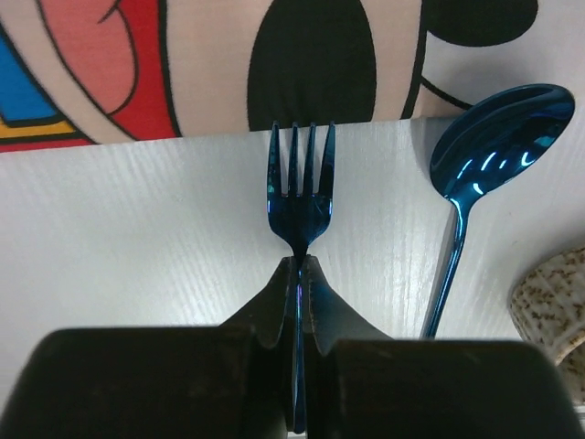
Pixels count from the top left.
1. depth of the spot at pixel (559, 141)
No need to be exact.
around 126 mm
2. depth of the spot at pixel (28, 101)
No need to be exact.
around 110 mm
3. depth of the spot at pixel (34, 183)
No need to be exact.
around 129 mm
4. depth of the spot at pixel (514, 94)
No need to be exact.
around 99 mm
5. depth of the spot at pixel (133, 380)
No need to be exact.
around 32 mm
